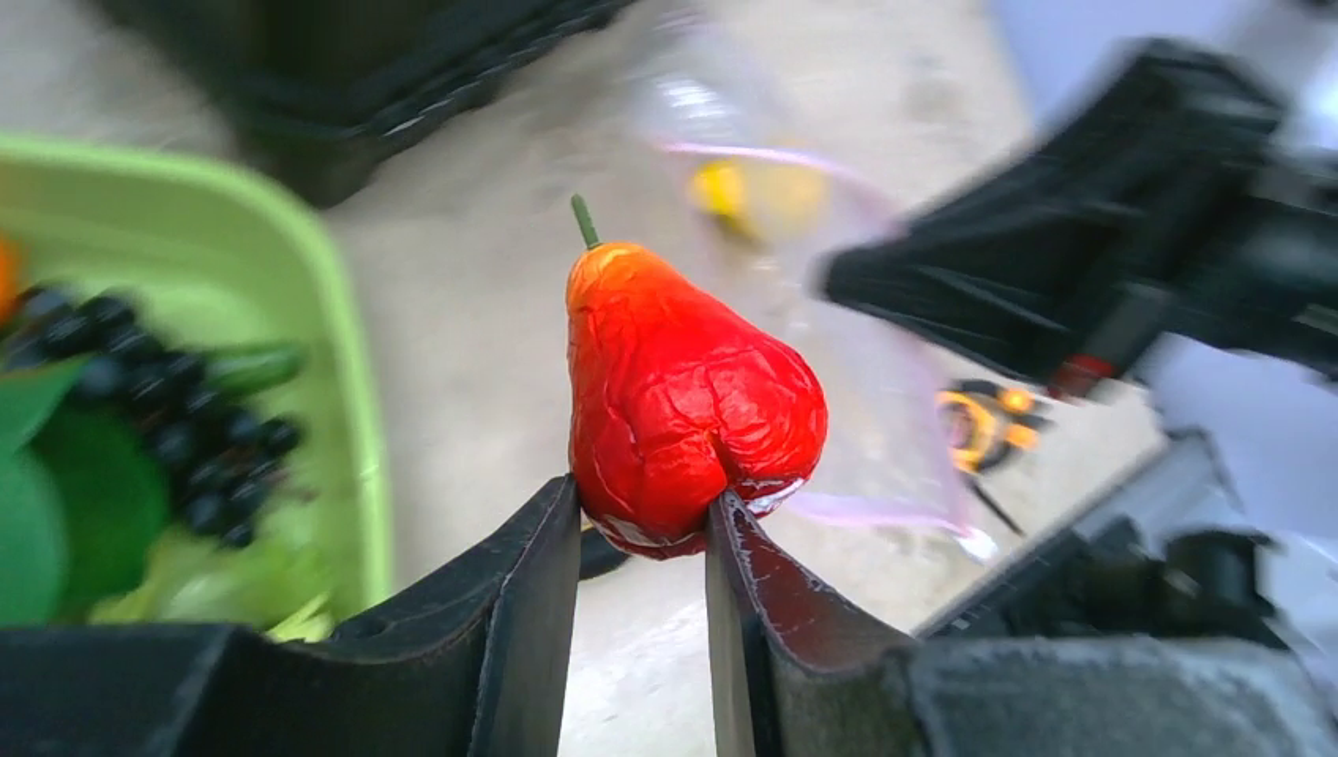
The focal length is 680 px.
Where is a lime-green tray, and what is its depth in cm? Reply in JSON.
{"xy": [169, 227], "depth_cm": 29.9}
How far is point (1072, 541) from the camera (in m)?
0.591
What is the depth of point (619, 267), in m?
0.157
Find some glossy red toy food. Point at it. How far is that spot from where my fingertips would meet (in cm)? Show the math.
Where the fingertips would meet: pixel (644, 494), depth ≈ 14.8 cm
Glossy red toy food: pixel (699, 406), depth ≈ 12.8 cm
Ahead = object depth − fingertip depth = 12.8 − 14.8 = -2.0 cm
Right of the fingertips ≈ 1.1 cm
Down from the fingertips ≈ -2.0 cm
Total distance = √(ahead² + right² + down²) = √((-2.0)² + 1.1² + (-2.0)²) = 3.0 cm
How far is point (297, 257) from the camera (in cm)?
29.8
